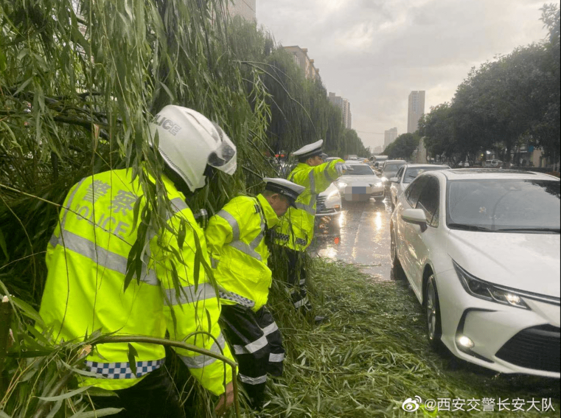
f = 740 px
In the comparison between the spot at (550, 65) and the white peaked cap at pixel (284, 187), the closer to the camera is the spot at (550, 65).
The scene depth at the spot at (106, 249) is 10 ft.
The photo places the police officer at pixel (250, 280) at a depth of 14 ft.
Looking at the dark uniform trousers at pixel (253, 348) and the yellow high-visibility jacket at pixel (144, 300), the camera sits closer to the yellow high-visibility jacket.
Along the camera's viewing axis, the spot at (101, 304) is 10 ft out.
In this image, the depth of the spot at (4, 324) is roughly 9 ft.
